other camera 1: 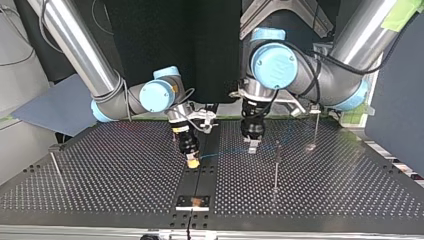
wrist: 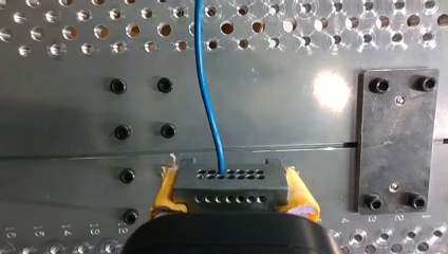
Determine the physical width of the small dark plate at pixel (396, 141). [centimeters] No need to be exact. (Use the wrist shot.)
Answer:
5 cm
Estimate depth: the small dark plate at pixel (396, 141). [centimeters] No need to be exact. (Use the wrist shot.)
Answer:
22 cm
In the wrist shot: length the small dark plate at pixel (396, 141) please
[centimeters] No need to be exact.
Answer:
10 cm
